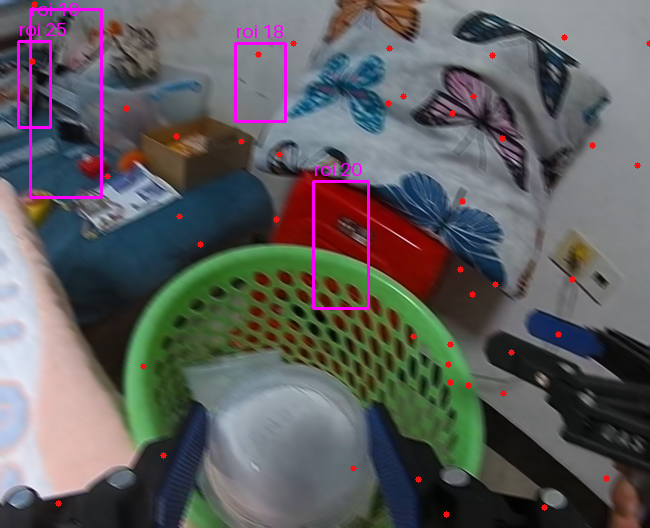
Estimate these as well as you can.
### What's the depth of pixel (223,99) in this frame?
About 1009 mm.

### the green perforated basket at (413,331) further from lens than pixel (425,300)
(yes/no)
No.

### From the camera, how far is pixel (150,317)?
About 226 mm.

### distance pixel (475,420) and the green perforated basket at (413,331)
About 109 mm.

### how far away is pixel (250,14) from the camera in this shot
About 821 mm.

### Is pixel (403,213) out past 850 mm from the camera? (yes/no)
No.

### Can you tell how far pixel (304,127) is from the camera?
About 640 mm.

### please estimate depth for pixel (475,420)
About 246 mm.

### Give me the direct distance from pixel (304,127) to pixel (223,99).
About 529 mm.

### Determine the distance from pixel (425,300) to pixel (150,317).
About 443 mm.

